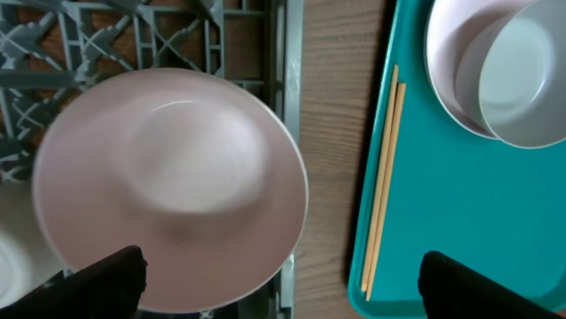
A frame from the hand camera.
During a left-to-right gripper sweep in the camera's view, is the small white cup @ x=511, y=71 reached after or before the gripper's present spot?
after

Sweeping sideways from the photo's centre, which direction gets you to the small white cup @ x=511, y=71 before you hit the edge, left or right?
right

